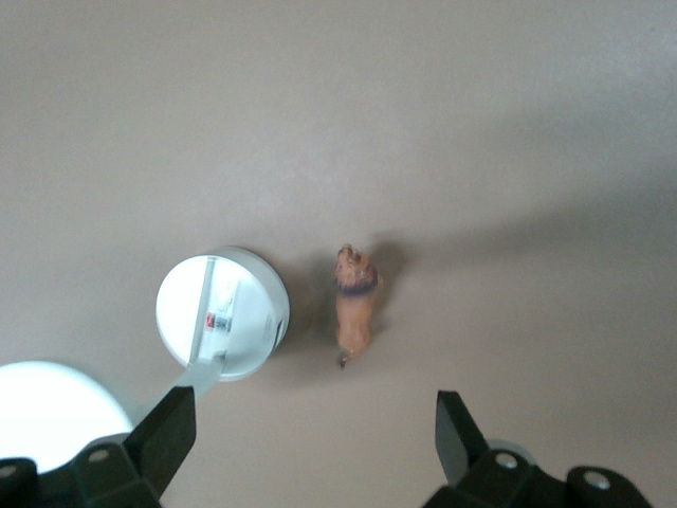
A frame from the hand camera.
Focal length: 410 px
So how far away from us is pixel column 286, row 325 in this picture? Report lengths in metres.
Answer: 0.385 metres
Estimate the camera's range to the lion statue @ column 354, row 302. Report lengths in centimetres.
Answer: 30.7 centimetres
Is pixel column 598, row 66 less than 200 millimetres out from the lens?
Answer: no
